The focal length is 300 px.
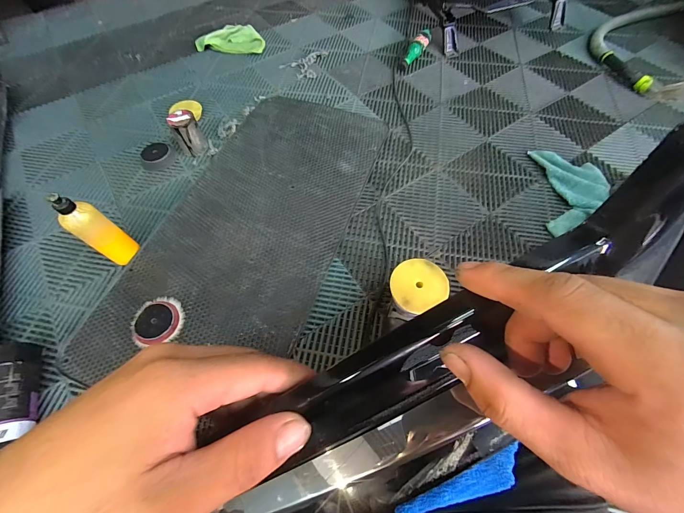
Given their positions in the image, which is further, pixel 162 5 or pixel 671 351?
pixel 162 5

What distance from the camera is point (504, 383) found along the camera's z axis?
126mm

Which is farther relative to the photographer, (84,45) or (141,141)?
(84,45)

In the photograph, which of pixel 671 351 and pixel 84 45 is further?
pixel 84 45

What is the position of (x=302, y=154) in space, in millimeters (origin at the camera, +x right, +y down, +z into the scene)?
(-111, -288, 849)

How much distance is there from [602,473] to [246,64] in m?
1.353

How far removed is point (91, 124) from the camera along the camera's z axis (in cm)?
95.7

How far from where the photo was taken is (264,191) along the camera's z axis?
79.2cm

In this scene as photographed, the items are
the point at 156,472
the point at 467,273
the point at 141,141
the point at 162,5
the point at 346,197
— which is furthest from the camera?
the point at 162,5

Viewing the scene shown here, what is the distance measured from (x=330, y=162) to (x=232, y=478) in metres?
0.797

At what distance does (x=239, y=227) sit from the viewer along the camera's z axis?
749 mm

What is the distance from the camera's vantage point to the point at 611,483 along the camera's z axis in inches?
4.33

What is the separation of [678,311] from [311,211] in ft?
2.304

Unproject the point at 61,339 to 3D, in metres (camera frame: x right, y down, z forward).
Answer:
(-0.595, 0.175, 0.636)

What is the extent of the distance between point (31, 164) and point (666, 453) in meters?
1.334

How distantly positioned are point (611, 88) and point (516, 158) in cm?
50.6

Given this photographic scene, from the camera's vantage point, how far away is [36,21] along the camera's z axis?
1.288 metres

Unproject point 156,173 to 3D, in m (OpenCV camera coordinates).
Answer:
(-0.535, -0.240, 0.863)

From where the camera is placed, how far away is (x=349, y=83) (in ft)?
3.369

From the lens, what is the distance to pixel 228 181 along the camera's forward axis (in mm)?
819

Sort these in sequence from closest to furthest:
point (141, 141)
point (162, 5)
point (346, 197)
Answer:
point (346, 197) < point (141, 141) < point (162, 5)

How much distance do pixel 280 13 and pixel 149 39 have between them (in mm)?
546

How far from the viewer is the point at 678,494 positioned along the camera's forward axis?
0.326ft
